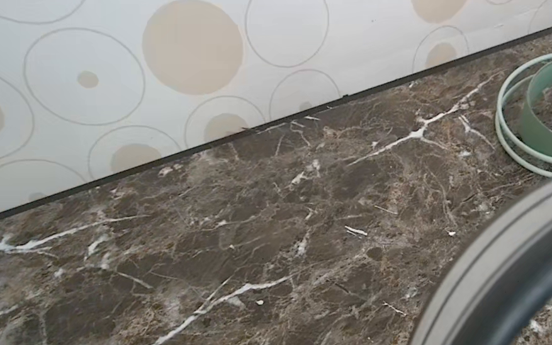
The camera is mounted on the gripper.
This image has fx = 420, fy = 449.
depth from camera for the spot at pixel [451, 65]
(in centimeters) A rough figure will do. 62 cm or so.
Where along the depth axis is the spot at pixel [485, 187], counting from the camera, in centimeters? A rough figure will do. The camera is 45 cm from the spot at pixel [485, 187].
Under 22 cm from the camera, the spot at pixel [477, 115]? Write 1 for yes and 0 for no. 0
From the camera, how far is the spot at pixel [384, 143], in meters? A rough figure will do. Somewhere near 0.52 m.
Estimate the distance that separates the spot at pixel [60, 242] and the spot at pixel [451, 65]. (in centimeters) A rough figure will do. About 54 cm apart.
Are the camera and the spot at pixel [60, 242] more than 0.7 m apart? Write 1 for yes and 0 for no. 0
